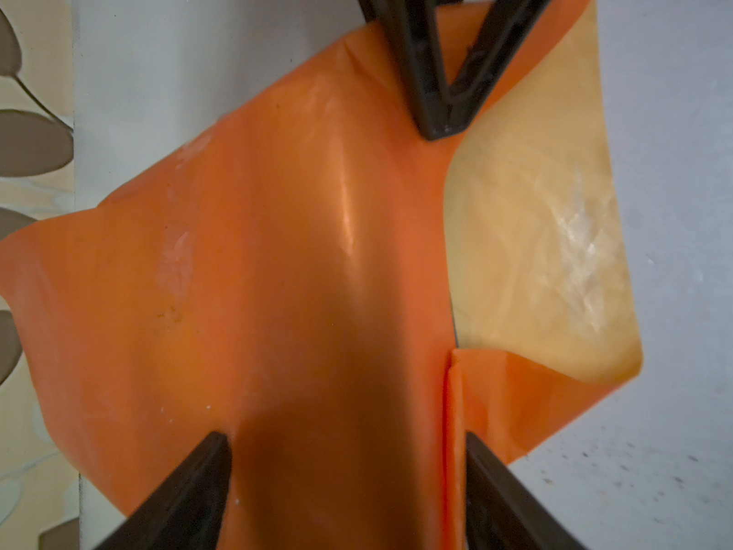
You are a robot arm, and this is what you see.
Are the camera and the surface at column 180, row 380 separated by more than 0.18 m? No
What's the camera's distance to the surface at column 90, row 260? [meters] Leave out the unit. 0.127
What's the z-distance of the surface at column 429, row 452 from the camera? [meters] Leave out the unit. 0.077
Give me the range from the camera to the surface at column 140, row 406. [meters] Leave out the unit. 0.110
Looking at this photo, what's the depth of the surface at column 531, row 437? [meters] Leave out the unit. 0.117
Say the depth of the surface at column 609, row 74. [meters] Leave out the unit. 0.113
